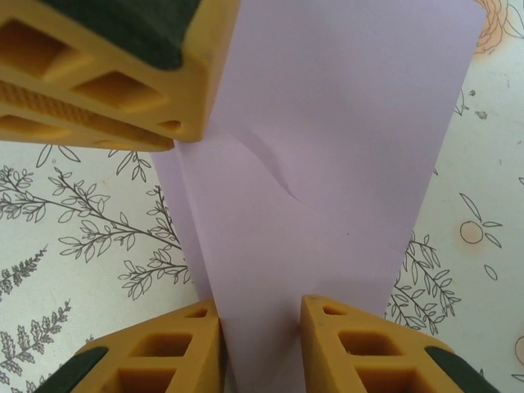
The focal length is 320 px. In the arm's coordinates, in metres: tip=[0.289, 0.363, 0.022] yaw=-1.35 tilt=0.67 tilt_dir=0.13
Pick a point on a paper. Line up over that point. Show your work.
Paper: at (304, 180)
Spot straight below the gripper: (264, 313)
Gap right in the image ≈ 0.013 m
Gap up in the image ≈ 0.041 m
Image right, in the arm's axes = (cos(yaw), sin(yaw)) = (cos(-1.35), sin(-1.35)) = (0.219, -0.976)
Image up, in the arm's axes = (-sin(yaw), cos(yaw)) = (0.976, 0.219)
Move = gap right · image right + gap up · image up = 0.013 · (0.219, -0.976) + 0.041 · (0.976, 0.219) = (0.043, -0.004) m
Goal = tip + move = (0.289, 0.363) + (0.043, -0.004) = (0.332, 0.359) m
Length of the move = √(0.043² + (-0.004)²) = 0.043 m
Lined up before the move (within 0.02 m)? 0.043 ≥ 0.02, so no
